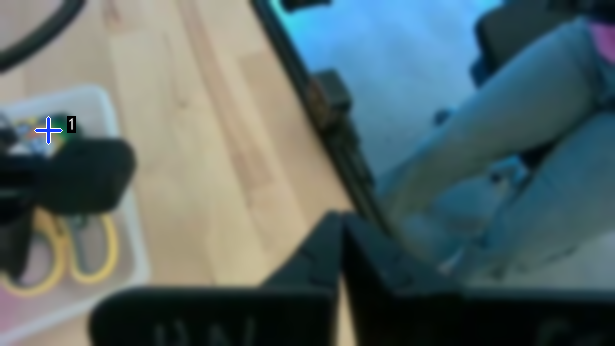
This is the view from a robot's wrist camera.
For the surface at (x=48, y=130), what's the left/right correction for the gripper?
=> Left by 25.6 cm
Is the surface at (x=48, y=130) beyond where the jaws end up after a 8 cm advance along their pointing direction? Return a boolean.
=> True
